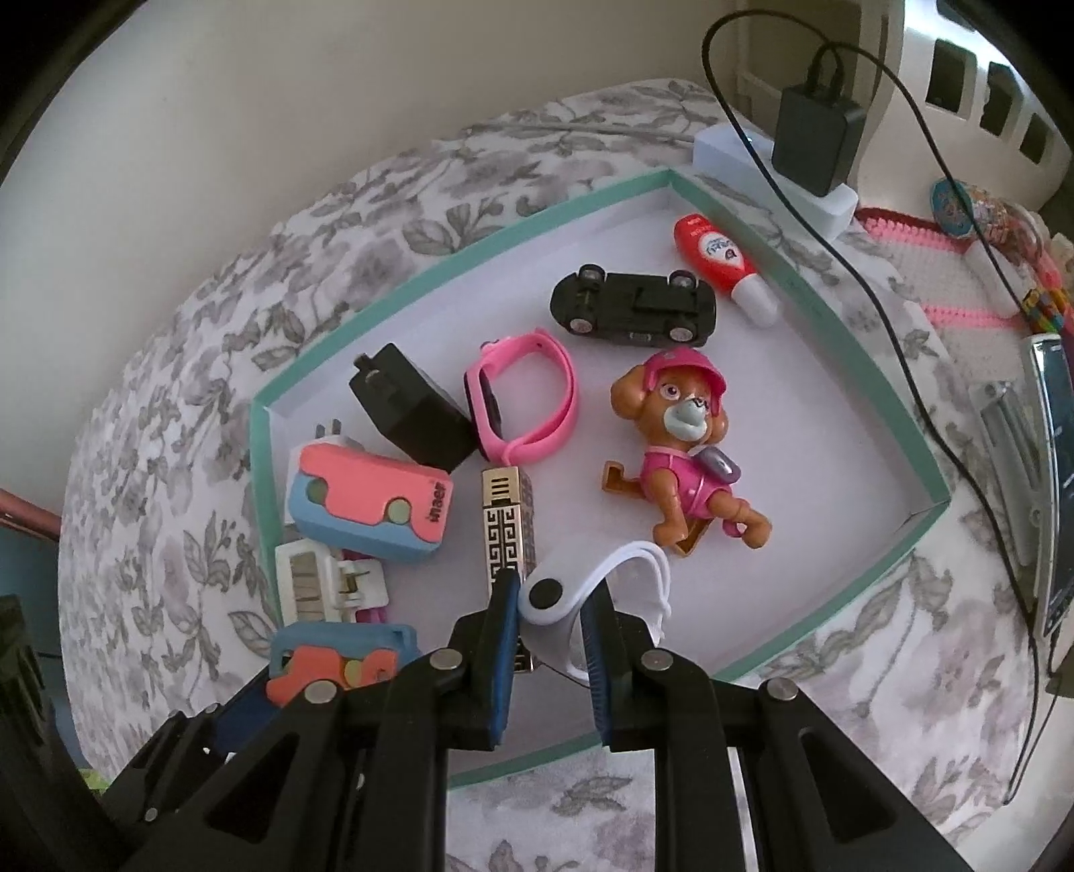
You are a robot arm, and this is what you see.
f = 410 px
Q1. Compute the depth of the red-and-white tube in camera coordinates.
A) 26.8 cm B) 16.9 cm
A1. B

Q2. Please check if the black charger's width goes beyond 1 cm.
A) Yes B) No
A2. A

Q3. Is it the teal-rimmed white tray or the gold patterned lighter that's closer to the camera?
A) the teal-rimmed white tray B) the gold patterned lighter
A3. B

Q4. Tell me the distance from the viewpoint to the black toy car.
A) 16.5 cm B) 23.8 cm C) 34.3 cm
A4. A

